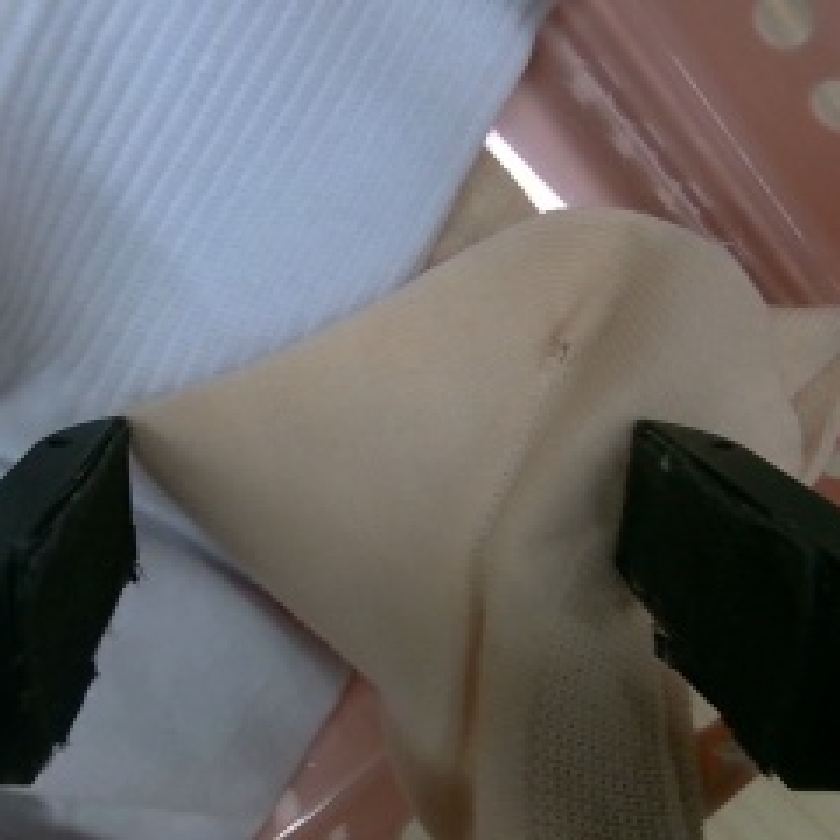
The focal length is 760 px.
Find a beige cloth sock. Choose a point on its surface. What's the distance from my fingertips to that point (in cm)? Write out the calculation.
Where the fingertips would meet: pixel (370, 463), depth: about 11.2 cm
Beige cloth sock: pixel (397, 463), depth: about 9.6 cm
Forward = object depth - fingertip depth = 9.6 - 11.2 = -1.6 cm
Right of the fingertips: about 0.2 cm
Down from the fingertips: about -0.1 cm
Straight-line distance = sqrt(forward^2 + right^2 + down^2) = sqrt((-1.6)^2 + 0.2^2 + (-0.1)^2) = 1.6 cm
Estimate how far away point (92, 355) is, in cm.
10.8
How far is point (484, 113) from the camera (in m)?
0.117
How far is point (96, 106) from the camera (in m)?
0.101
